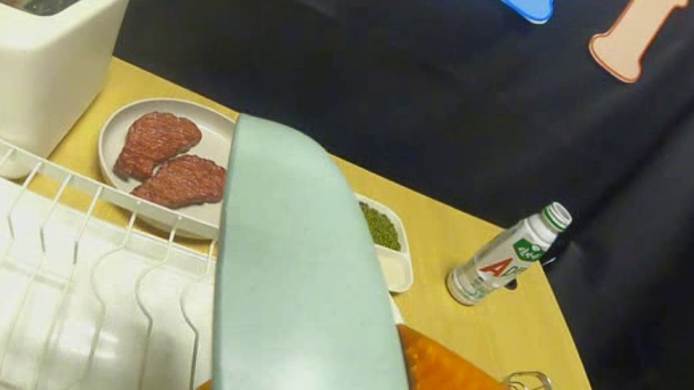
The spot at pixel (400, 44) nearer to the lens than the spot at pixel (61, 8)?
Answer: no
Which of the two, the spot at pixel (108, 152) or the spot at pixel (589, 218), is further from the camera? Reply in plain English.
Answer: From the camera's viewpoint, the farther of the spot at pixel (108, 152) and the spot at pixel (589, 218) is the spot at pixel (589, 218).
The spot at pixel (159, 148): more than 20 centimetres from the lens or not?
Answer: yes
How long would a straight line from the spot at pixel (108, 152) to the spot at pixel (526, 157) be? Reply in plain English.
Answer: Measured in 3D, the distance from the spot at pixel (108, 152) to the spot at pixel (526, 157) is 78.5 centimetres.
